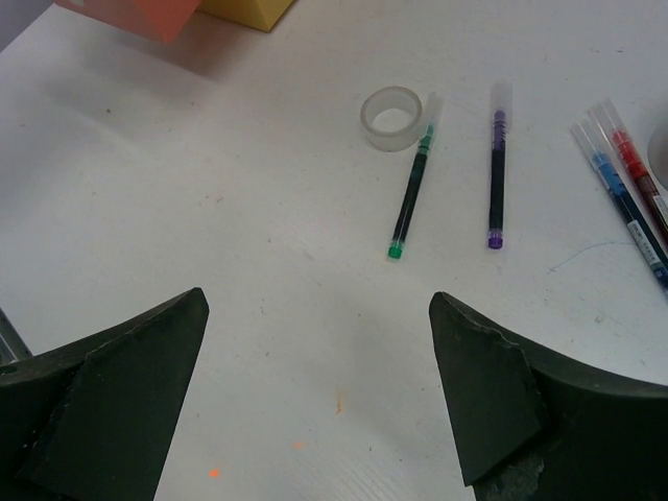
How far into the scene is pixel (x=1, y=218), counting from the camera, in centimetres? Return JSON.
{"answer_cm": 42.1}
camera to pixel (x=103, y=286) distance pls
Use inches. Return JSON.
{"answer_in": 14.0}
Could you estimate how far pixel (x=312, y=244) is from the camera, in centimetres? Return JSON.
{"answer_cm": 31.9}
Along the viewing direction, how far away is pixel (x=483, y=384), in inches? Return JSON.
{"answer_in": 3.9}
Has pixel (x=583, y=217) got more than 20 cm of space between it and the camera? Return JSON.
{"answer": true}
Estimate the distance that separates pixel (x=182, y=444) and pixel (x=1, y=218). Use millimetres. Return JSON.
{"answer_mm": 324}
